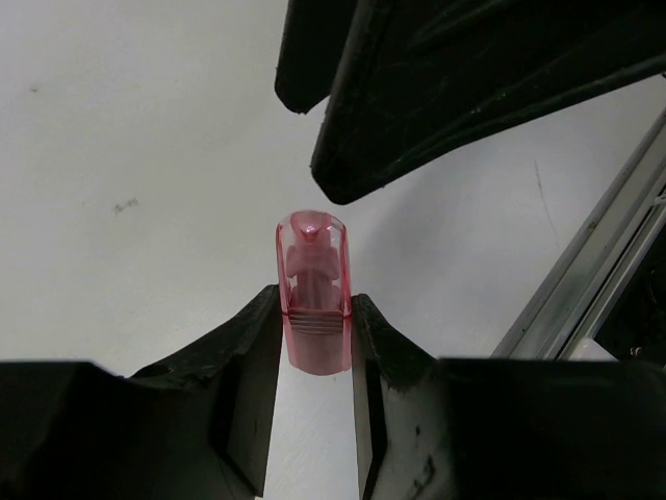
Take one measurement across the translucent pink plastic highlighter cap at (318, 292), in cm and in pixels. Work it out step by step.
Actual span ≈ 2.3 cm
Edge pixels: (280, 295), (350, 291)
Apparent span = √((350 - 280)² + (295 - 291)²) = 70 px
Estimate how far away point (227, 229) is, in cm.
41.9
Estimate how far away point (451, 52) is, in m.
0.077
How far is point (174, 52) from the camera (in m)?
0.456
